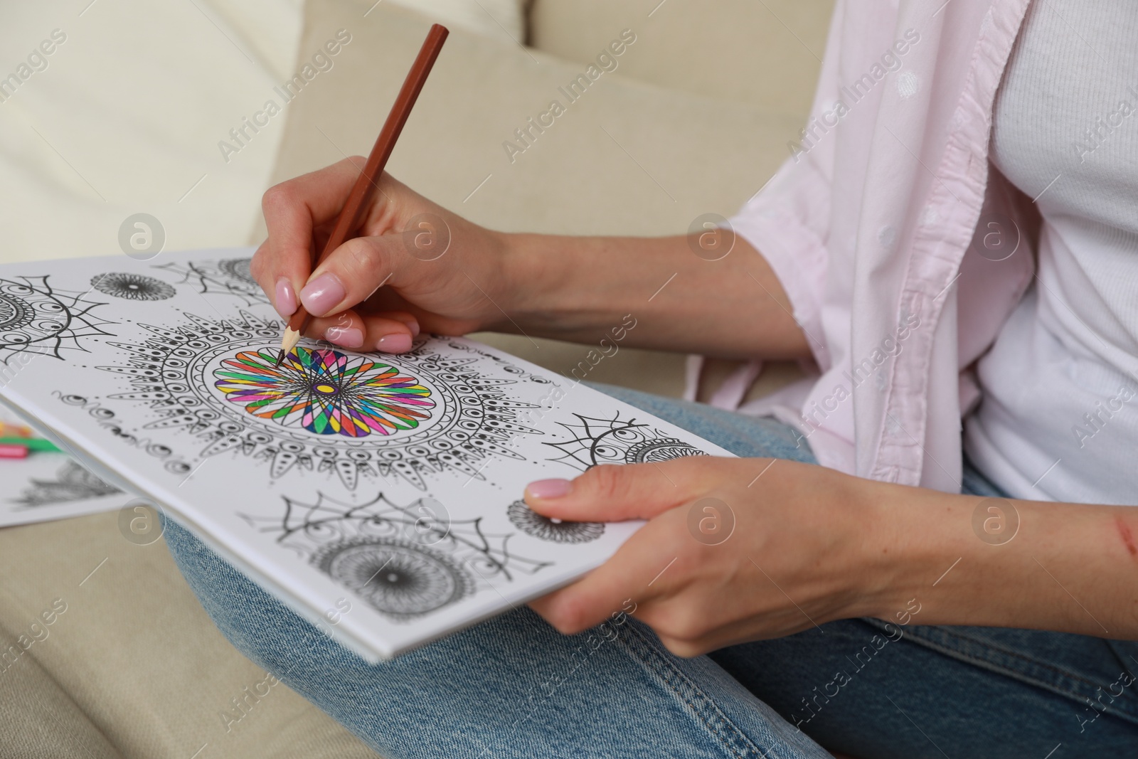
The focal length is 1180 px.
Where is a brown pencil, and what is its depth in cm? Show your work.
Location: (373, 171)
Opposite edges: (277, 362), (441, 28)
Apparent span = √((441 − 277)² + (362 − 28)²) = 372 px
Physical span ≈ 16.5 cm
Depth = focal length × physical span / apparent span = 1180 × 16.5 / 372 = 52.3 cm
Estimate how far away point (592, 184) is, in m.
0.73
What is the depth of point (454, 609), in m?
0.37
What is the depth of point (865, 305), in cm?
57.6
